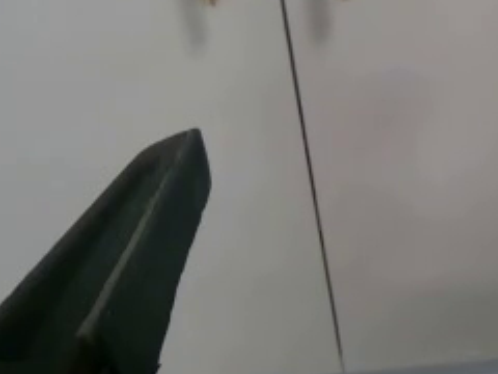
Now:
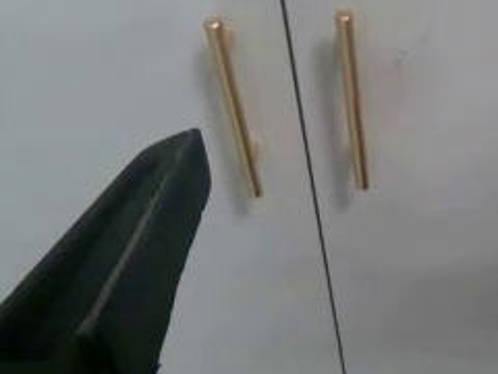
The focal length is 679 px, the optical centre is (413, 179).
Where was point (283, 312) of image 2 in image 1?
[252, 189]
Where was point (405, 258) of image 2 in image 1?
[398, 117]
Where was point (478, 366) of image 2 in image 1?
[484, 274]
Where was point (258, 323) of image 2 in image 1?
[223, 203]
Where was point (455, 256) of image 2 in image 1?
[458, 116]
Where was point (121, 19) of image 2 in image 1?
out of view
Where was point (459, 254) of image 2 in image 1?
[463, 113]
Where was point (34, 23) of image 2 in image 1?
out of view
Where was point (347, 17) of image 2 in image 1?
out of view
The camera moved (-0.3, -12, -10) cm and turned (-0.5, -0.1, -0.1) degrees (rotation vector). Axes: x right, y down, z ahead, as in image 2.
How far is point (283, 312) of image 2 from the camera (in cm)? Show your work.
In image 1: (252, 189)
Lens distortion: small
Without the rotation = (252, 189) rotated by (0.5, 0.1, 0.1) degrees = (253, 183)
Shift in y = 183 - 312 = -129 px
Pixels from centre = 183 - 179 = 4 px
Depth = (focal length × move down - pixels from centre × move ahead) / shift = (679 × (-12) - 4 × (-10)) / (-129) = (-8148 - (-40)) / (-129) = -8108 / (-129) = 62.9 cm
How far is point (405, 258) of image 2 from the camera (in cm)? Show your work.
In image 1: (398, 117)
Lens distortion: small
Without the rotation = (398, 117) rotated by (0.5, 0.1, 0.1) degrees = (399, 111)
Shift in y = 111 - 258 = -147 px
Pixels from centre = 111 - 179 = -68 px
Depth = (focal length × move down - pixels from centre × move ahead) / shift = (679 × (-12) - (-68) × (-10)) / (-147) = (-8148 - 680) / (-147) = -8828 / (-147) = 60.1 cm
